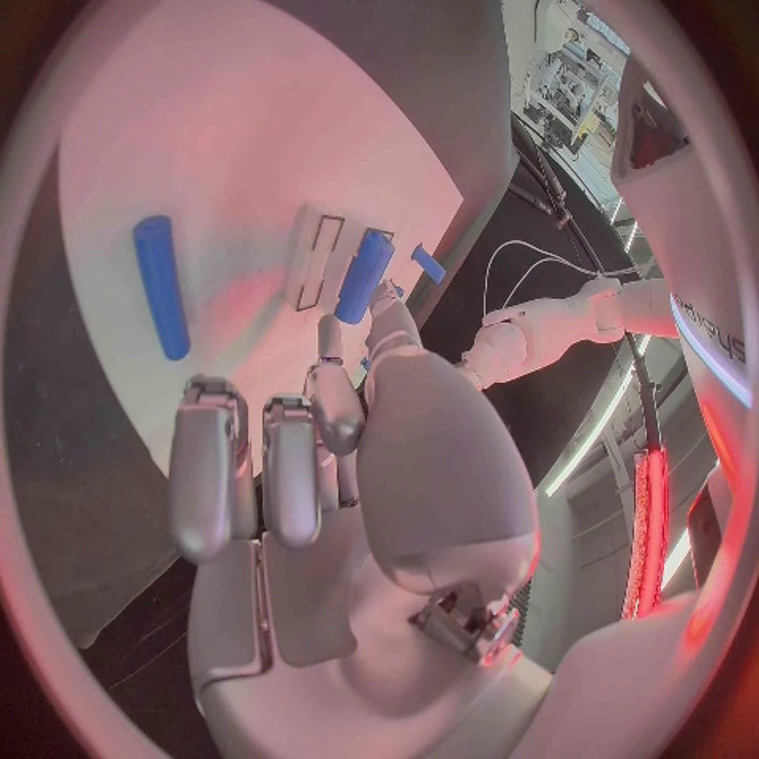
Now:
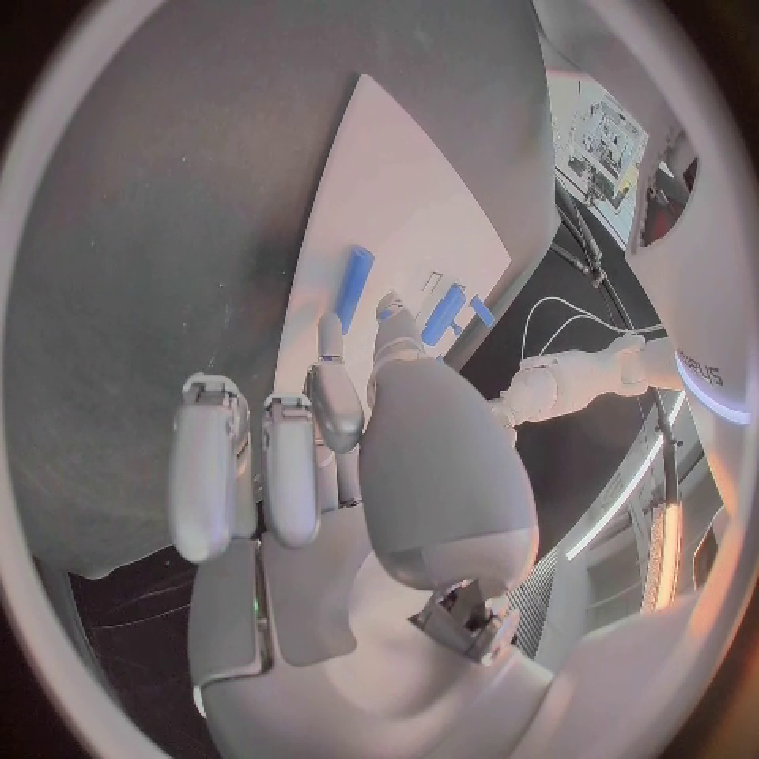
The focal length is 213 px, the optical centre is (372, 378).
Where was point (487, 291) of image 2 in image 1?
[436, 242]
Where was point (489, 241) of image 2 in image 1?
[427, 172]
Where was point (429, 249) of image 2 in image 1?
[313, 187]
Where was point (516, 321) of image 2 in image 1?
[474, 273]
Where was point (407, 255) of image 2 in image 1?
[269, 205]
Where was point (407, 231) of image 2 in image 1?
[252, 166]
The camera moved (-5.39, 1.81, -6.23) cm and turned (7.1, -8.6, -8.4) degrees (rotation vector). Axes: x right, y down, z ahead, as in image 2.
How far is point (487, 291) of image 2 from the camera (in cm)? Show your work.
Match in image 1: (436, 242)
Lens distortion: too large to triangulate
Estimated depth ≈ 34.7 cm
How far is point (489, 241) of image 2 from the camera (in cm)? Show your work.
Match in image 1: (427, 172)
Lens distortion: too large to triangulate
Estimated depth ≈ 22.7 cm
